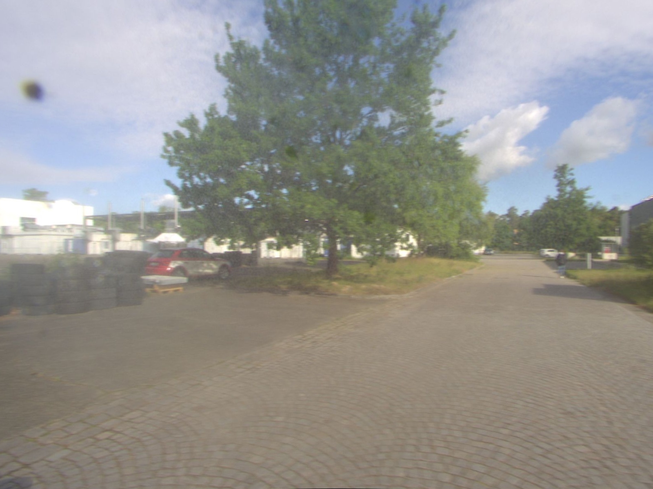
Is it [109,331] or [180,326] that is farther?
[180,326]

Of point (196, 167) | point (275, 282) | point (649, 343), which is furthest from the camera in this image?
point (275, 282)

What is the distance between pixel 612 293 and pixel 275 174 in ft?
41.2

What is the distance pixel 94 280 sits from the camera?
9850 millimetres

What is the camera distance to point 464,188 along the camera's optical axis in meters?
29.8

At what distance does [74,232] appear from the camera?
79.6 meters

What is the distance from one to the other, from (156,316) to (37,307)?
272cm

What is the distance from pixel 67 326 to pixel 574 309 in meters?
11.5

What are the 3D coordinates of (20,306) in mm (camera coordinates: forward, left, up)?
(8958, 6731, -1319)

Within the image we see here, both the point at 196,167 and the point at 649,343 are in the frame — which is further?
the point at 196,167

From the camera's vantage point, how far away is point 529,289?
15.1m

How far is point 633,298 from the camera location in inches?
462

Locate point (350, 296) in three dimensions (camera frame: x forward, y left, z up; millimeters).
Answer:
(12901, -783, -1618)

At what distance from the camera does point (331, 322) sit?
849 centimetres

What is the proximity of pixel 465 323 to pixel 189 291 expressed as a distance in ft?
31.3

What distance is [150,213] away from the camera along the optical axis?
7160cm

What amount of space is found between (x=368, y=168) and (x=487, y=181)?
30.7m

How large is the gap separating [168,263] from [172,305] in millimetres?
6750

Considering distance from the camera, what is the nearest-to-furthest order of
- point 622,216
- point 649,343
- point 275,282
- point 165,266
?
point 649,343 < point 275,282 < point 165,266 < point 622,216

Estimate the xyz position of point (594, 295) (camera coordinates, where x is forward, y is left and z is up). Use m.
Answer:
(13.35, -9.10, -1.66)

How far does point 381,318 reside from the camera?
361 inches

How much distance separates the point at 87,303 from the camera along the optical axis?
9498 millimetres

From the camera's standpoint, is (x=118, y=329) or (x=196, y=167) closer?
(x=118, y=329)
